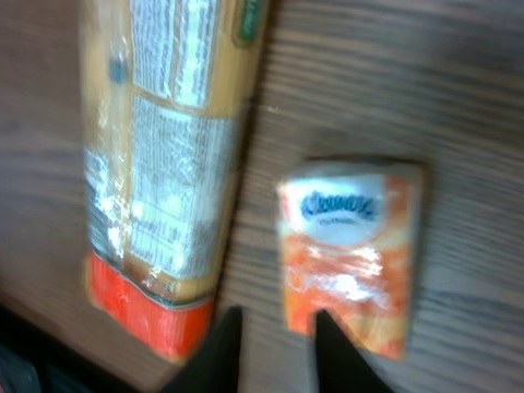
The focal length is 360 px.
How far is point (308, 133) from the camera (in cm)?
14.8
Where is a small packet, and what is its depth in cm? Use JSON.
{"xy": [347, 198], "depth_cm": 12.0}
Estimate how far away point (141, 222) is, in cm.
16.6
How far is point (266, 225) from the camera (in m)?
0.173
